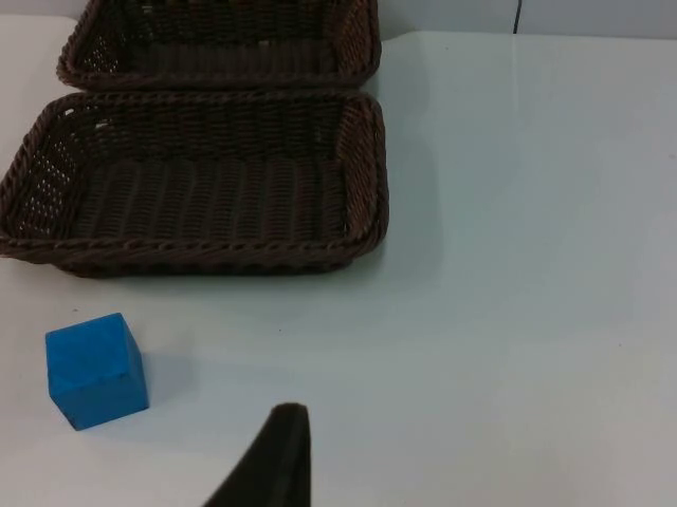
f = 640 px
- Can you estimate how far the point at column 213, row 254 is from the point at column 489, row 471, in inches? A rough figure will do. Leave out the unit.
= 9
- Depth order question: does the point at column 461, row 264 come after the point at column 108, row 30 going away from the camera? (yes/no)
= No.
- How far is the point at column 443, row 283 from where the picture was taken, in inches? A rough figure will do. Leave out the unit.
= 20
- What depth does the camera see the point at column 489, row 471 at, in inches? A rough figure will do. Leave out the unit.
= 16
